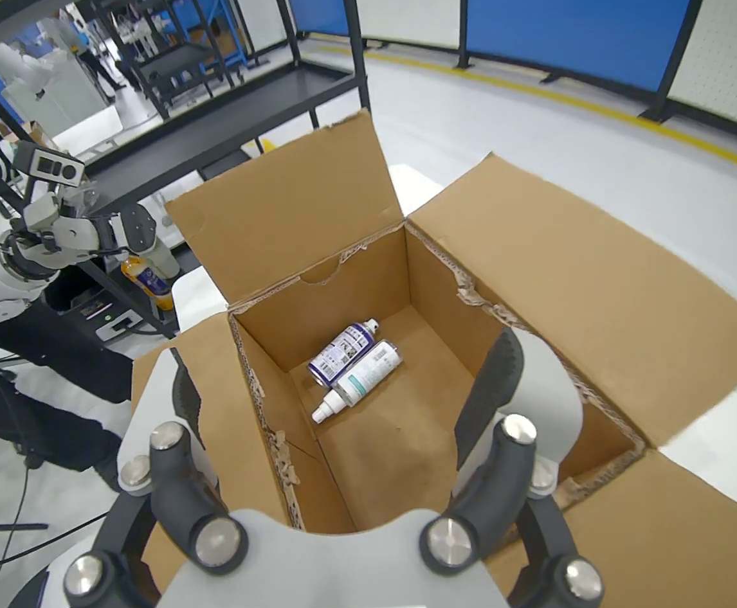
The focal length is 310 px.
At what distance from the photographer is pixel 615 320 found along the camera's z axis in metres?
0.24

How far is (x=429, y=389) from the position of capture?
0.39m

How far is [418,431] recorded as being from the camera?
365 millimetres

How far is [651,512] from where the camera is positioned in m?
0.16

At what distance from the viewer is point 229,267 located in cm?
32.1

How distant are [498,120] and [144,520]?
96.63 inches

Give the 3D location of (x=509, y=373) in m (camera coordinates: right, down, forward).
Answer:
(0.036, 0.019, 0.082)

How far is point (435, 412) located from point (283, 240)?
266mm

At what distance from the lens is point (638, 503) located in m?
0.17

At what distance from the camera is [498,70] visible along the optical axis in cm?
246.2

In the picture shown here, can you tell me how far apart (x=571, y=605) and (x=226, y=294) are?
340 millimetres

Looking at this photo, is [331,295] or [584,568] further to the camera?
[331,295]

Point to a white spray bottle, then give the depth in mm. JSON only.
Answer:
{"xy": [359, 378], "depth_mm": 382}

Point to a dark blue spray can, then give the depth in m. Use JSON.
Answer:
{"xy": [342, 353], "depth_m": 0.402}

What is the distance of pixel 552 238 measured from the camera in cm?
29.2

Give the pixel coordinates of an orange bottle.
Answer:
(145, 276)

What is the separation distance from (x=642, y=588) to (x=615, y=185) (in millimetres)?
1863

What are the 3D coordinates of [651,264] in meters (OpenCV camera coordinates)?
(0.227, -0.031, 0.250)

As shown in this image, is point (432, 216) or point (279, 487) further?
point (432, 216)

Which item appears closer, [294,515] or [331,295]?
[294,515]
